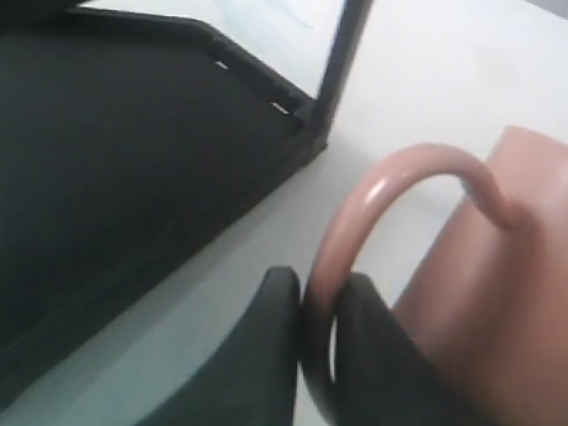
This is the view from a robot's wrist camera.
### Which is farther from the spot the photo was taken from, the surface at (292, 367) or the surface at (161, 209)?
surface at (161, 209)

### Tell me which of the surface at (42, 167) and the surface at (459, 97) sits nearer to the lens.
surface at (42, 167)

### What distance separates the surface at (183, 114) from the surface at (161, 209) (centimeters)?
6.6

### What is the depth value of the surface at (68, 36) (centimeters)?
35.0

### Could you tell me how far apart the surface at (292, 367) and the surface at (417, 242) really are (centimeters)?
25.1

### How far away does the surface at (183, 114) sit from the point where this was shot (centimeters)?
33.1

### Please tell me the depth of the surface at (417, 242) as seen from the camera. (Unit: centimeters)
32.5

